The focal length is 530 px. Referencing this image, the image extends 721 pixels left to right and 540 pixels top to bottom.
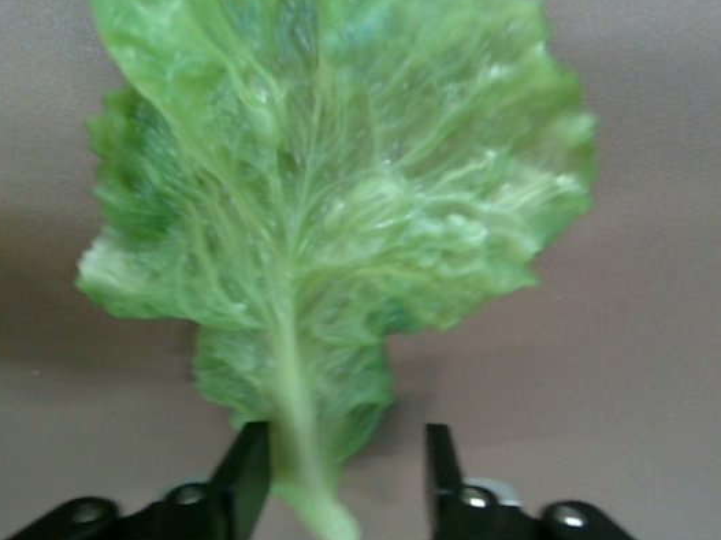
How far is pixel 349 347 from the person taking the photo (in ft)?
0.42

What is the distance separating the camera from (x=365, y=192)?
11.3cm

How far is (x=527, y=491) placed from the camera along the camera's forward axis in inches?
7.26

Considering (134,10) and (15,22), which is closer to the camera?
(134,10)

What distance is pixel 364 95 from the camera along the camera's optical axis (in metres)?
0.11

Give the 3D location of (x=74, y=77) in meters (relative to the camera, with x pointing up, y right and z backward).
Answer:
(0.047, -0.070, -0.131)

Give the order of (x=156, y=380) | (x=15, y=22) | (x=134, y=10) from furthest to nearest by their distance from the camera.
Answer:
1. (x=156, y=380)
2. (x=15, y=22)
3. (x=134, y=10)

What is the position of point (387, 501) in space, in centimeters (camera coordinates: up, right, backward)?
(-8.1, 1.0, -18.6)

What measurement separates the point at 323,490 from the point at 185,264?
72 mm

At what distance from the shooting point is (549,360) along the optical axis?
0.536 ft

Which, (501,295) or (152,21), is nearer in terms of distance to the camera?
(152,21)

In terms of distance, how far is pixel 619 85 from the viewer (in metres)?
0.13

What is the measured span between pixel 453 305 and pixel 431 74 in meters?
0.05

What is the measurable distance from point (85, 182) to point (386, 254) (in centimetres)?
8.4

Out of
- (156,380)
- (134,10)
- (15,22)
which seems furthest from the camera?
(156,380)

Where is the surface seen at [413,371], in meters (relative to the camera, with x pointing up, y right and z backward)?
(-0.031, 0.017, -0.165)

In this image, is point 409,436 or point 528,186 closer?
point 528,186

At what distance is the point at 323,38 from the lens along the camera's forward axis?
0.10 meters

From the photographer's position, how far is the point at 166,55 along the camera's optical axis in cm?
10.0

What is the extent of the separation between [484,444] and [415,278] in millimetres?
86

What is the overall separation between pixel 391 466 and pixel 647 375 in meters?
0.09

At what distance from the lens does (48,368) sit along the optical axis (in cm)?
16.4

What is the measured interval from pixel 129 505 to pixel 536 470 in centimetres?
14.1
